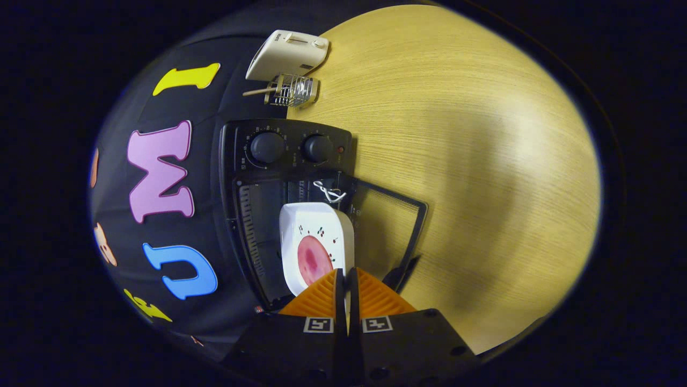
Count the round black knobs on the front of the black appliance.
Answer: There are two round black knobs.
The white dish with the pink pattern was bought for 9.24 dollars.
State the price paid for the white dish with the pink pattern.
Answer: The white dish cost 9.24 dollars.
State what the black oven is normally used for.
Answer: It is normally used for heating, toasting or baking food.
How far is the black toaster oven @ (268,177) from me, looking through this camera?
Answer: 6.8 inches
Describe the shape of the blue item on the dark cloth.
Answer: Like the letter U
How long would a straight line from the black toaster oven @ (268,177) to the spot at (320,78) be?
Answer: 12.3 inches
